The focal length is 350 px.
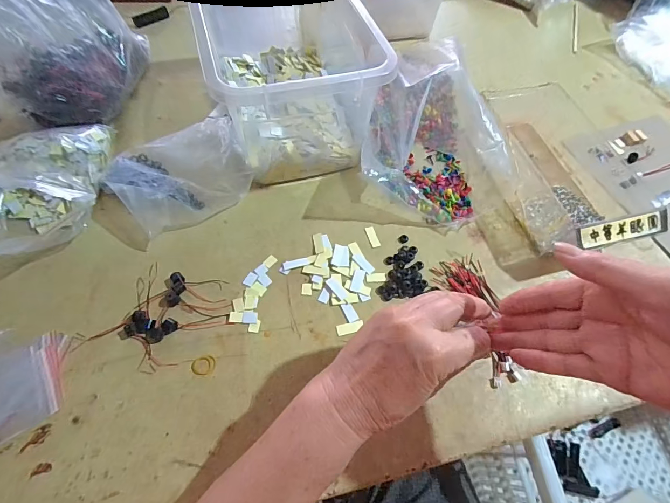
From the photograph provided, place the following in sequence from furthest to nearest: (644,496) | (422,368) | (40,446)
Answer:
(644,496), (40,446), (422,368)

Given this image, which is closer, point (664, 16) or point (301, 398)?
point (301, 398)

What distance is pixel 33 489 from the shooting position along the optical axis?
279 millimetres

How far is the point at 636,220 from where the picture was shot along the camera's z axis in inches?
14.63

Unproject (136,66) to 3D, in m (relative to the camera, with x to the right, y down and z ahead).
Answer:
(-0.285, -0.267, 0.512)

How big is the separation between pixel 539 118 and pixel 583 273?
1.321 feet

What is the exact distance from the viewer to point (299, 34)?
0.556 metres

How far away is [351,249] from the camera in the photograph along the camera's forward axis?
404 millimetres

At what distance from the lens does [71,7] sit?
441mm

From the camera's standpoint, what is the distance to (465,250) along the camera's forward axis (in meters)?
0.413

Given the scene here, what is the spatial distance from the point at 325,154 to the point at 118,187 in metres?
0.235

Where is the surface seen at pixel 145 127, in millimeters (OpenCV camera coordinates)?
(-264, -173, 495)

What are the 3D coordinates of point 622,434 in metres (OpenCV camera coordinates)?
(0.583, 0.370, 0.702)

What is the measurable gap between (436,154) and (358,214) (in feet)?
0.504

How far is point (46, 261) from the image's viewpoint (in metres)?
0.378

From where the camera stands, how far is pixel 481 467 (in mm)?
573

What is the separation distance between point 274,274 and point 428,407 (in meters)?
0.203

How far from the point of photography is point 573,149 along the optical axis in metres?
0.512

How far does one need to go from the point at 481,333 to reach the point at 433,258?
16.7 centimetres

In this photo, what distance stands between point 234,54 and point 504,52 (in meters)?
0.486

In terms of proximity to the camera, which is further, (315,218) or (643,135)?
(643,135)

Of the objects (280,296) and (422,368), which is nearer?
(422,368)

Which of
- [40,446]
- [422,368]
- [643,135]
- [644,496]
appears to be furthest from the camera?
[644,496]
